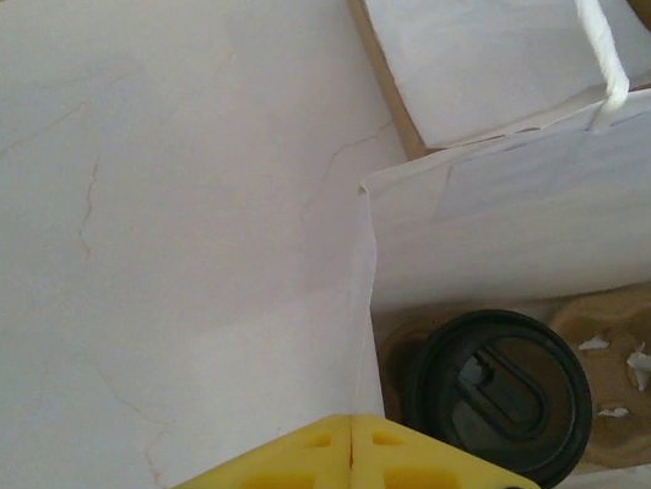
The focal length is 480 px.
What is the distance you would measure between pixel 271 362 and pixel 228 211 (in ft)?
0.424

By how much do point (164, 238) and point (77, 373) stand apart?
123 mm

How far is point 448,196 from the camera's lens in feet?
0.488

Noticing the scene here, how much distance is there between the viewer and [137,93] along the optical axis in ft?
1.480

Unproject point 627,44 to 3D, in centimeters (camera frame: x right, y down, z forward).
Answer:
(23.0, -15.2, 36.0)

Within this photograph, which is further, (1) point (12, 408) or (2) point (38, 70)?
(2) point (38, 70)

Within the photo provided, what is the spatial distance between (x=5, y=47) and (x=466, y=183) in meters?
0.523

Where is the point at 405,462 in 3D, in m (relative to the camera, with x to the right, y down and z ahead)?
(0.012, 0.033, 0.070)

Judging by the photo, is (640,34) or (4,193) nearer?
(640,34)

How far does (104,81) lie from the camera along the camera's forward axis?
460 millimetres

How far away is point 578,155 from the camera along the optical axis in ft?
0.450

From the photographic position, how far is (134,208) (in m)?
0.414

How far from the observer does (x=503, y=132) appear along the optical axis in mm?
354

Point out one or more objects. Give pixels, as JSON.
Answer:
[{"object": "takeout coffee", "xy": [498, 396]}]

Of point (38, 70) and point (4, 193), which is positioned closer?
point (4, 193)

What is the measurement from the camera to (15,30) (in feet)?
1.612

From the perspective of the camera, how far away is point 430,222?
164mm

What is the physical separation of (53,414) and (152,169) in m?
0.210
